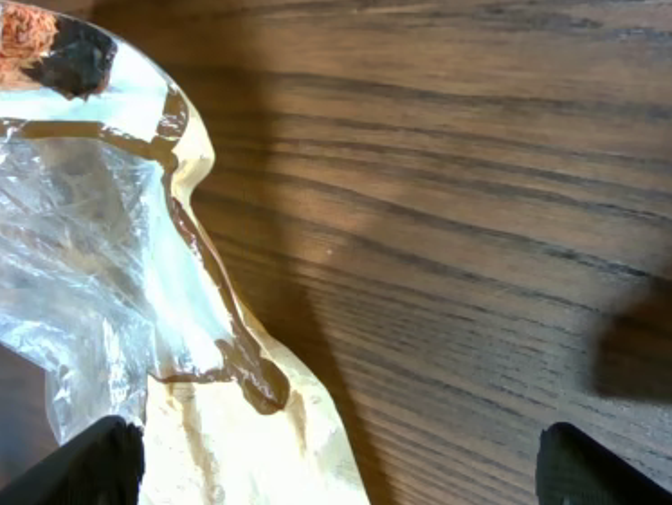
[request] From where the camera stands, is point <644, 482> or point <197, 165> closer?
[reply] point <644, 482>
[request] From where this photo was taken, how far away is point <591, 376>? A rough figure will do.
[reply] 4 in
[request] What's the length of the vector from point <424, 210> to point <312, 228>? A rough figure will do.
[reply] 1 in
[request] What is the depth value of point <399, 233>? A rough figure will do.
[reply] 4 in
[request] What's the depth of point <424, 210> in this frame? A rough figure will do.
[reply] 4 in
